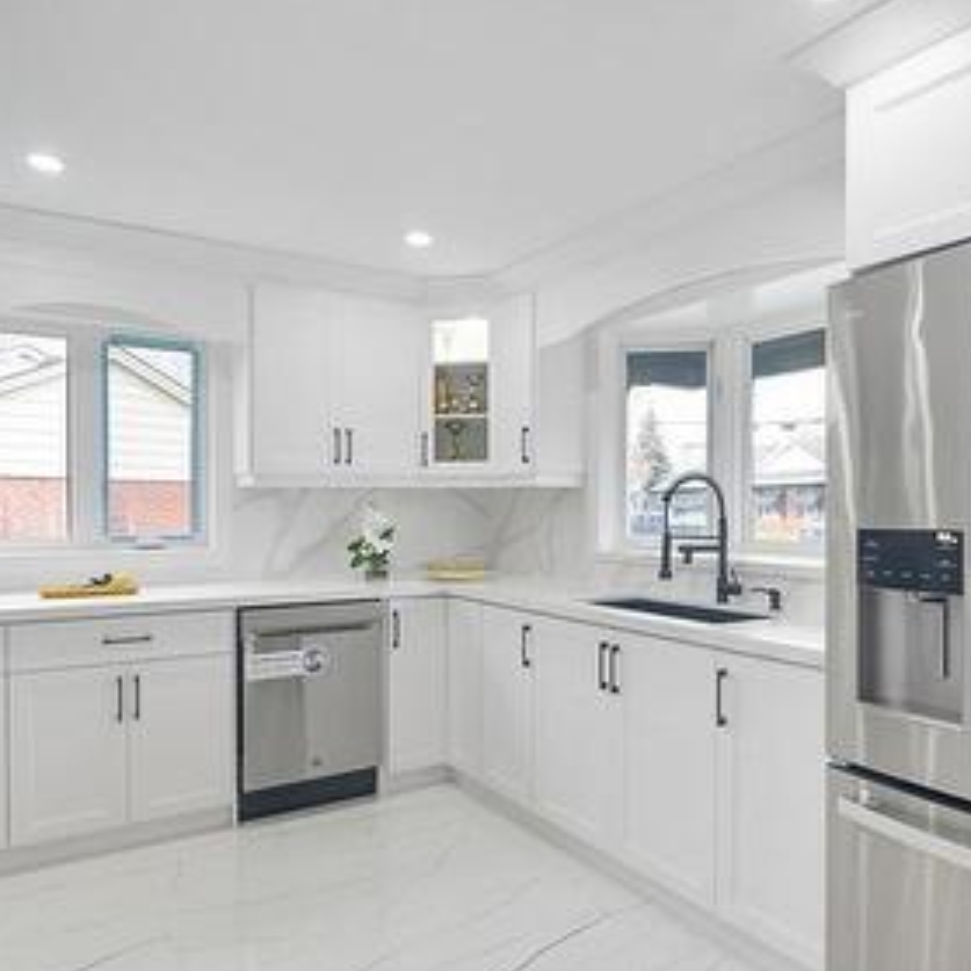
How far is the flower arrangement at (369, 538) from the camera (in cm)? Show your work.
Opposite edges: (379, 508), (364, 579)
Real span ≈ 32.8 cm
Apparent span = √((379 - 364)² + (579 - 508)²) = 73 px
Focal length ≈ 830 px
Depth = focal length × real span / apparent span = 830 × 32.8 / 73 = 372.9 cm
